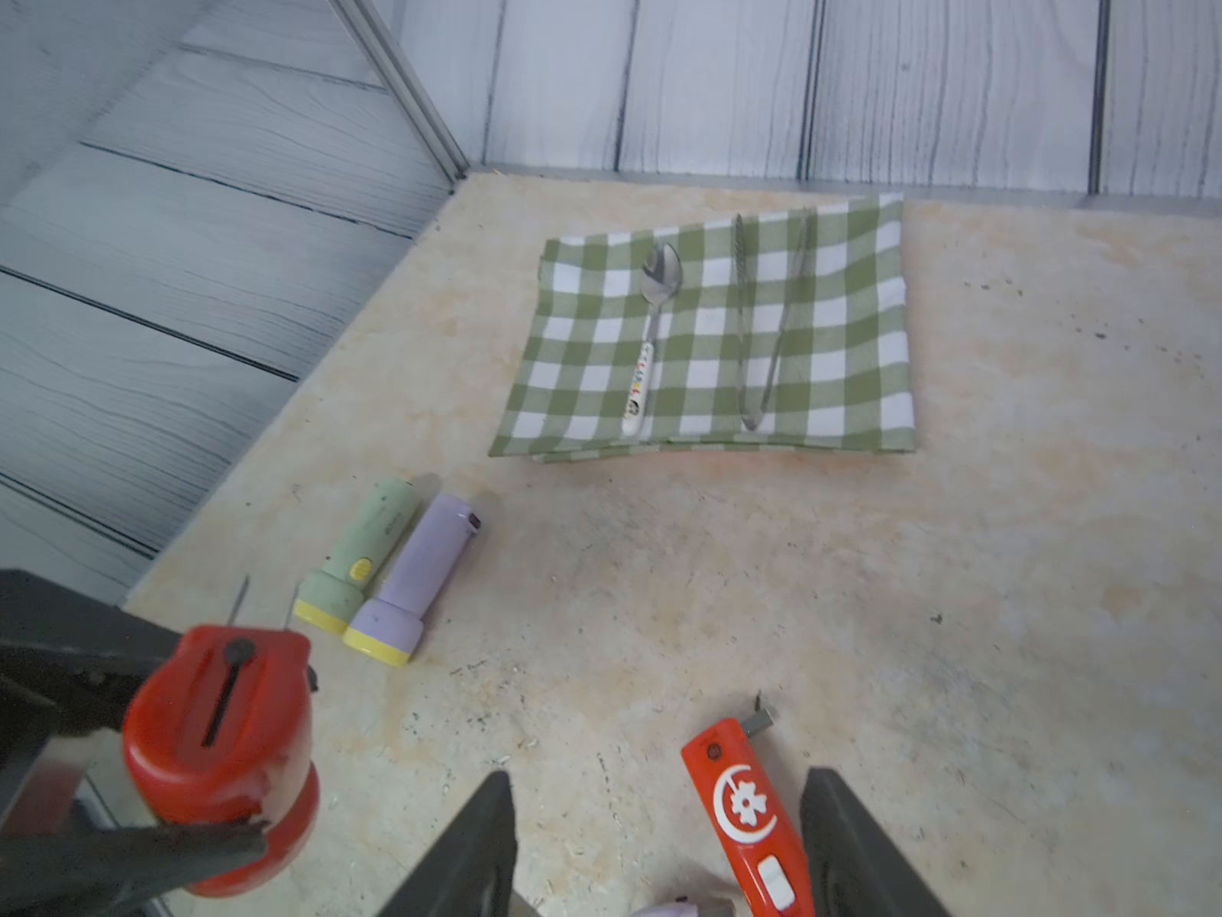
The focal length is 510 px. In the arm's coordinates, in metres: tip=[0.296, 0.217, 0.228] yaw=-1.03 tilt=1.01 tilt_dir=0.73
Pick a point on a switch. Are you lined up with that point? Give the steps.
Switch: at (767, 867)
Going straight down, the gripper lands at: (778, 797)
Error right in the picture ≈ -0.007 m
Error up in the picture ≈ -0.026 m
Picture right, in the arm's axes = (cos(yaw), sin(yaw)) = (cos(-1.03), sin(-1.03)) = (0.515, -0.857)
Picture up, in the arm's axes = (-sin(yaw), cos(yaw)) = (0.857, 0.515)
Move = error right × picture right + error up × picture up = -0.007 × (0.515, -0.857) + (-0.026) × (0.857, 0.515) = (-0.026, -0.007) m
Target = tip + move = (0.296, 0.217) + (-0.026, -0.007) = (0.270, 0.210) m
Length of the move = √((-0.026)² + (-0.007)²) = 0.027 m
Lined up (within 0.02 m)? 0.027 ≥ 0.02, so no
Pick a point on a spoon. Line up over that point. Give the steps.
Spoon: at (660, 269)
Going straight down, the gripper lands at: (778, 797)
Error right in the picture ≈ -0.059 m
Error up in the picture ≈ 0.358 m
Picture right, in the arm's axes = (cos(yaw), sin(yaw)) = (cos(-1.03), sin(-1.03)) = (0.515, -0.857)
Picture up, in the arm's axes = (-sin(yaw), cos(yaw)) = (0.857, 0.515)
Move = error right × picture right + error up × picture up = -0.059 × (0.515, -0.857) + 0.358 × (0.857, 0.515) = (0.276, 0.235) m
Target = tip + move = (0.296, 0.217) + (0.276, 0.235) = (0.572, 0.452) m
Length of the move = √(0.276² + 0.235²) = 0.362 m
Already lined up (within 0.02 m)? 0.362 ≥ 0.02, so no
